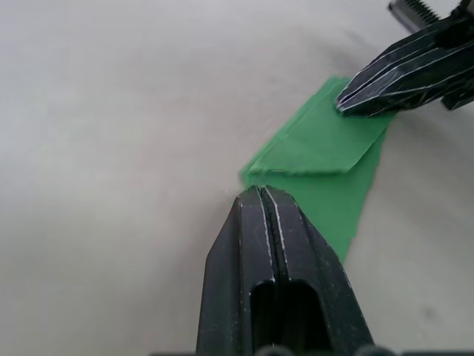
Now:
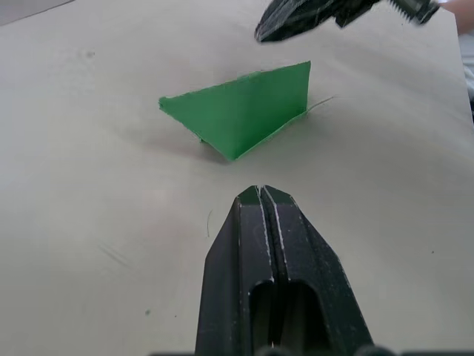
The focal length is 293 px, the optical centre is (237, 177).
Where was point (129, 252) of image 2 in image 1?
[36, 314]
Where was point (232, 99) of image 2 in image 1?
moved
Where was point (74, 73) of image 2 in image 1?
out of view
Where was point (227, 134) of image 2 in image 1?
moved
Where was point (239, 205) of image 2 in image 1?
on the gripper
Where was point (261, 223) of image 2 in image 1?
on the gripper
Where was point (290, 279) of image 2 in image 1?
on the gripper
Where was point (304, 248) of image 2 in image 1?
on the gripper
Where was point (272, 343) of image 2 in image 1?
on the gripper
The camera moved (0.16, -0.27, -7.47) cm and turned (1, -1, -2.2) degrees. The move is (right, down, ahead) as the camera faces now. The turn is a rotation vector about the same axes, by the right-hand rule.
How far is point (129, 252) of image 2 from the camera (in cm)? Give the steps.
In image 1: (36, 314)
Lens distortion: small
With the camera's turn undone = (36, 314) rotated by (-1, 1, 2.2) degrees = (37, 311)
Disparity in x = 37 - 129 = -92 px
Pixels from centre = 37 - 237 = -200 px
Depth = (focal length * move right - pixels from centre * move ahead) / disparity = (293 * 0.16 - (-200) * (-7.47)) / (-92) = (46.88 - 1494) / (-92) = -1447.12 / (-92) = 15.7 cm
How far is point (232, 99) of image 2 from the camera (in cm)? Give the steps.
In image 1: it moved, so can't triangulate
Estimated depth: about 18.6 cm
